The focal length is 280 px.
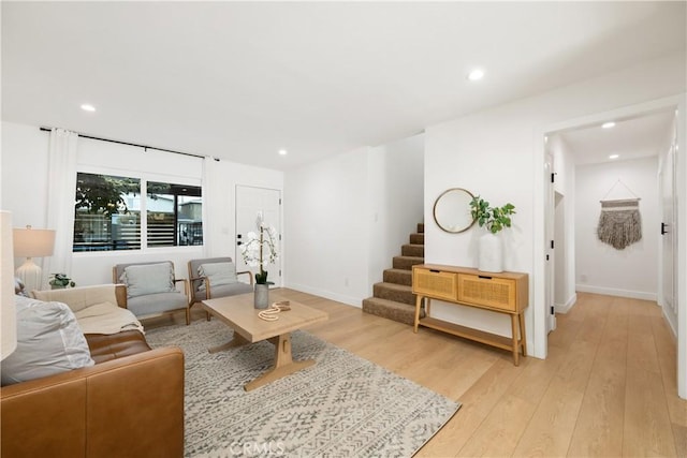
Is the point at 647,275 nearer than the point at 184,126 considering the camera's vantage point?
No

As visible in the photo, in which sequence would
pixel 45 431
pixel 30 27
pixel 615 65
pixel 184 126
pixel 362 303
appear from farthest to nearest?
1. pixel 362 303
2. pixel 184 126
3. pixel 615 65
4. pixel 30 27
5. pixel 45 431

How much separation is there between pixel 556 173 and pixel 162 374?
14.4 ft

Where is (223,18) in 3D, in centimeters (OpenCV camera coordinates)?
(-72, -127, 166)

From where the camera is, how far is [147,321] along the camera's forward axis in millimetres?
3594

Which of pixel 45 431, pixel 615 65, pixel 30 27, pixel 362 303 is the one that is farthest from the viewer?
pixel 362 303

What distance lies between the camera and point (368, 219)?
13.8ft

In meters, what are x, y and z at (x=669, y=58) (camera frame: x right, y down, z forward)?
(2.38, -1.25, 2.01)

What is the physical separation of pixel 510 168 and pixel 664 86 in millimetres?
1109

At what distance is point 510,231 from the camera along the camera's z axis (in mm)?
2781

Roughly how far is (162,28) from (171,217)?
337 centimetres

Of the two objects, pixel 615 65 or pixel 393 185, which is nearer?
pixel 615 65

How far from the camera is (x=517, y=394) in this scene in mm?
1998

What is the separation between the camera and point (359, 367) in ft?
7.79

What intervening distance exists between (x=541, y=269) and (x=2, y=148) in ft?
19.8

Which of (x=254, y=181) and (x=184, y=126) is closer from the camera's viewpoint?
(x=184, y=126)

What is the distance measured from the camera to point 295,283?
5.53 metres

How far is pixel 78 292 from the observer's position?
2.60 meters

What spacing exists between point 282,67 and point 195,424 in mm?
2542

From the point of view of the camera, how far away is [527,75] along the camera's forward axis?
2266 mm

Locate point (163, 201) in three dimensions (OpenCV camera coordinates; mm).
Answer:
(-2871, -446, 4398)

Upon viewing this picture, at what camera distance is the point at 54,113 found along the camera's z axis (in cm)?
298

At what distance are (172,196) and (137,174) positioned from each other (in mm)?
547
